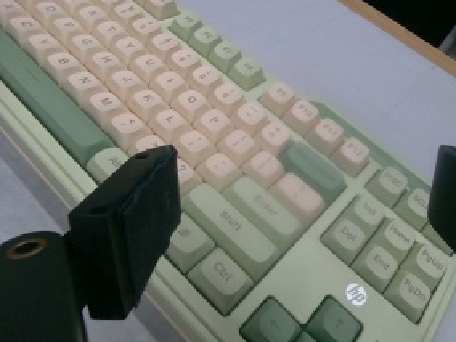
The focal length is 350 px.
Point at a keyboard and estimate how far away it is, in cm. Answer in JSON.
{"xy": [309, 262], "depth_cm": 16.2}
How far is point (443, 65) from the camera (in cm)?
43.6
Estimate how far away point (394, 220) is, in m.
0.178
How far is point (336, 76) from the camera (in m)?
0.320
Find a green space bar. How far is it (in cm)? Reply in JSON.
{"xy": [81, 135], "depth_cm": 16.4}
